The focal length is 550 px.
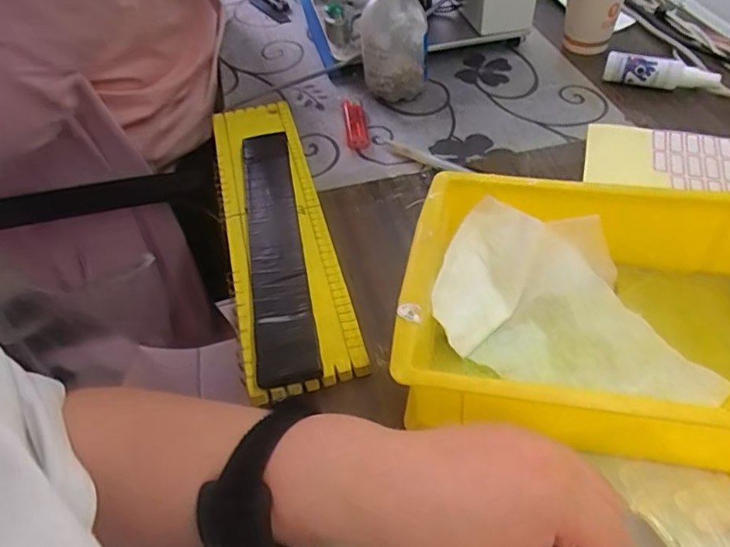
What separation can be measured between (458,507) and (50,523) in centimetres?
14.0

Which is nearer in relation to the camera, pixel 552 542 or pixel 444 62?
pixel 552 542

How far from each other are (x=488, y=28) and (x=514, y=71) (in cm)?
6.0

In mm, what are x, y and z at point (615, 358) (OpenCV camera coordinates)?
(162, 55, 342)

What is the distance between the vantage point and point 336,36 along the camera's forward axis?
0.65 metres

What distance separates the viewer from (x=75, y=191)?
612 mm

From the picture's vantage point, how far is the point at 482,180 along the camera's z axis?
14.84 inches

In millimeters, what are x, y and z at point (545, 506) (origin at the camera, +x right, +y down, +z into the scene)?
(70, 90, 206)

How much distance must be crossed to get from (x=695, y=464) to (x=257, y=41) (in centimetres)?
68.1

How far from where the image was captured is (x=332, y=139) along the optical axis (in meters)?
0.56

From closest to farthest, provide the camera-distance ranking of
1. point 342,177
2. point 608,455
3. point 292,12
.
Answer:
point 608,455, point 342,177, point 292,12

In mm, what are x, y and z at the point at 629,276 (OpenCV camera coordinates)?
(196, 2, 391)

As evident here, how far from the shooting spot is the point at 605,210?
1.203ft

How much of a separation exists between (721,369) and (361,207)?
0.999ft

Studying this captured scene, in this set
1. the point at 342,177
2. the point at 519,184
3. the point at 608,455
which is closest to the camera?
the point at 608,455

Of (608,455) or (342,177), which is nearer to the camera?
(608,455)

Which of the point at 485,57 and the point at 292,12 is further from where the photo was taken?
the point at 292,12

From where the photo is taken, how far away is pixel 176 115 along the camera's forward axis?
2.129 feet

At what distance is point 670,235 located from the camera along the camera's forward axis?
372 mm

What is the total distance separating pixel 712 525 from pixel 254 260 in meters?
0.34

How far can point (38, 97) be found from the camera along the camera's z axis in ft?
1.46

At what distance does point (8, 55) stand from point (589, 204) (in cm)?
42.9

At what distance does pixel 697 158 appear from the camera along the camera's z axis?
1.590ft
